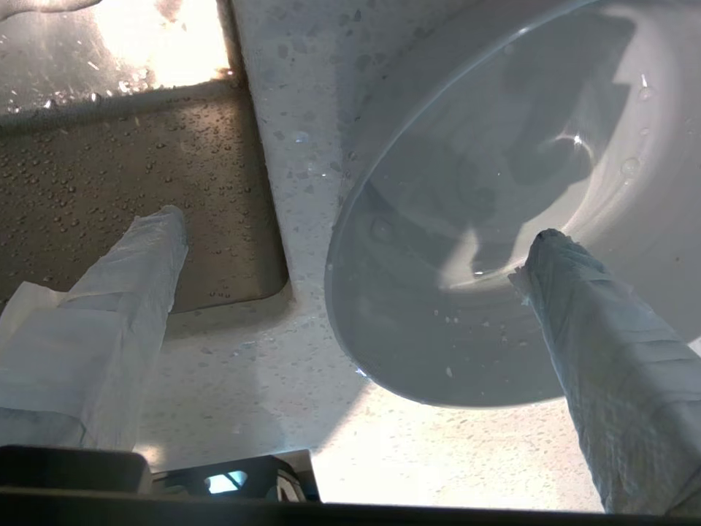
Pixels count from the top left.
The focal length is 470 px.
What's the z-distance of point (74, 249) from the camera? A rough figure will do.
approx. 23 cm
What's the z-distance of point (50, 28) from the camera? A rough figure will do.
approx. 29 cm
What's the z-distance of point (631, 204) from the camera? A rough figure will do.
approx. 16 cm
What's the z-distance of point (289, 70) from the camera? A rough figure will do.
approx. 13 cm
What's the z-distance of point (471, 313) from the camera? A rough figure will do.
approx. 17 cm
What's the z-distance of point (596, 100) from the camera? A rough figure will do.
approx. 15 cm
